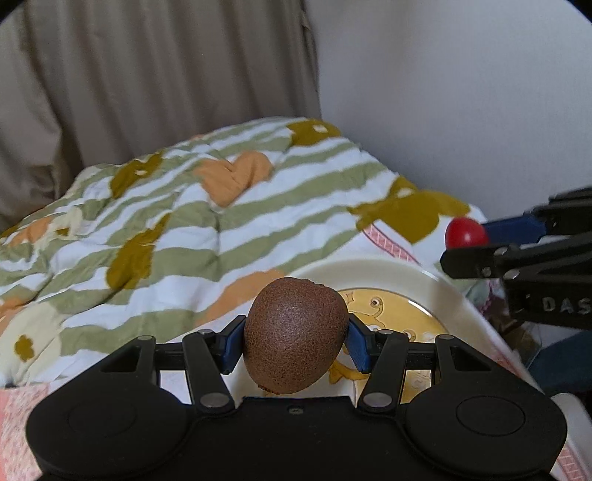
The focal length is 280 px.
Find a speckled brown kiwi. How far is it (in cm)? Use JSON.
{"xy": [296, 337], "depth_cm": 12.0}
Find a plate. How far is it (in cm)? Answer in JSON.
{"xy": [388, 272], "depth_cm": 24.0}
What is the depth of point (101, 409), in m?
0.05
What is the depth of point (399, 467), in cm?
3.9
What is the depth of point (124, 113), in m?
0.89
